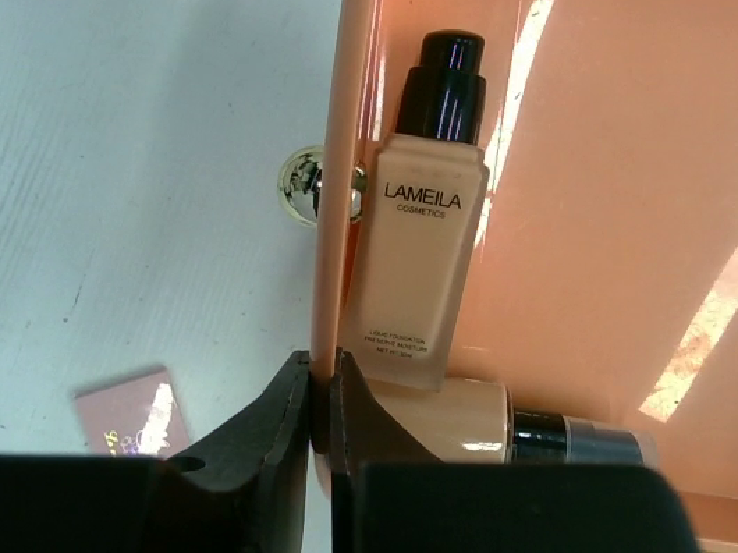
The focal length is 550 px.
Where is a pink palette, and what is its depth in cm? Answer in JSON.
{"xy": [130, 411], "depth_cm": 31.1}
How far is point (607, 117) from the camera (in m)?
0.156
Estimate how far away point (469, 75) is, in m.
0.142
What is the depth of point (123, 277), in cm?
30.9
